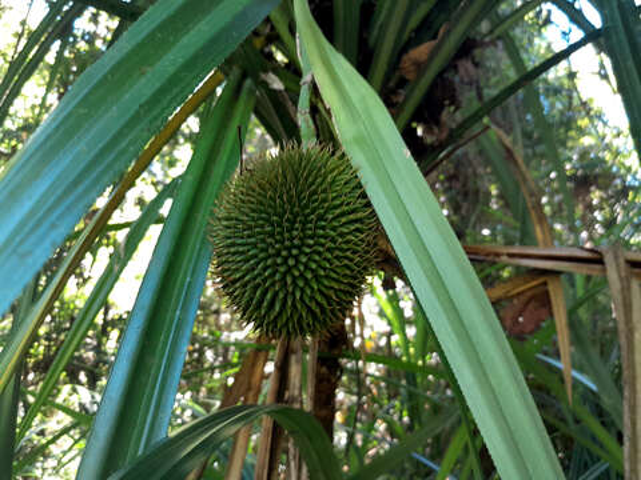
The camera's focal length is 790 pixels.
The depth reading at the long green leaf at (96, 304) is 106.1 centimetres.
